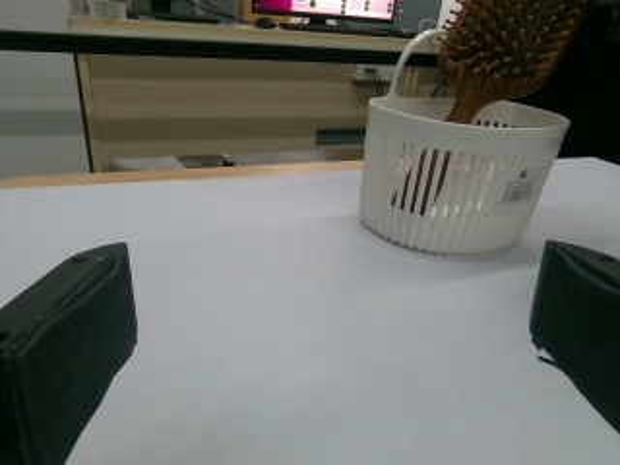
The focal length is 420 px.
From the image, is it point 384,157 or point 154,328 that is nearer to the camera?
point 154,328

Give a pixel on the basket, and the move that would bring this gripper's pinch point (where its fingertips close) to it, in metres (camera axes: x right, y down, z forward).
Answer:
[458,185], offset (0.100, -0.041, 0.187)

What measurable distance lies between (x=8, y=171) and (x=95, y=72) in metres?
0.40

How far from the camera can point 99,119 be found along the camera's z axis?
4.196 ft

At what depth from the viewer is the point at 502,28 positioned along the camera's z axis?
0.996ft

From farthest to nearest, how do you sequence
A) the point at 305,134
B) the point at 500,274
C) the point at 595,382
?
the point at 305,134, the point at 500,274, the point at 595,382

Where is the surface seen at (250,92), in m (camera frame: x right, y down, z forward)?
(-0.204, -0.482, 1.434)

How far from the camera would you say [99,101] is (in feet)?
4.11

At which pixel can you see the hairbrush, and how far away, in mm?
[496,49], 306 mm

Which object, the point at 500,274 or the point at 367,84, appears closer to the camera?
the point at 500,274

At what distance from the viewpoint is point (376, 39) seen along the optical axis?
1420 millimetres

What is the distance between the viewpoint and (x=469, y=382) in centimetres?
21.3

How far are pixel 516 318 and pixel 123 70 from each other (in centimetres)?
130.5

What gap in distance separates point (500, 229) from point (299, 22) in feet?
5.45

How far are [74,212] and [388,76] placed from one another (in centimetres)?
137.1

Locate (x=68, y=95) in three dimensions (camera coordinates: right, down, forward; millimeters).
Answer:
(-710, -402, 1194)

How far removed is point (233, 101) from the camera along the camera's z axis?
142.8cm

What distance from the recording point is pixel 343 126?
165.1 centimetres

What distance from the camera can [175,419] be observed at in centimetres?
17.5
